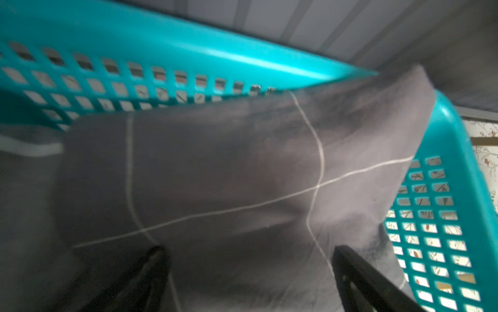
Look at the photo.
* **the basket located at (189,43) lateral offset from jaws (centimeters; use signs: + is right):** -2.7
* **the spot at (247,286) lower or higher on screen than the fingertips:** lower
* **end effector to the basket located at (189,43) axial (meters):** 0.029
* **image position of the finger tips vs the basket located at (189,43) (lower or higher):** lower
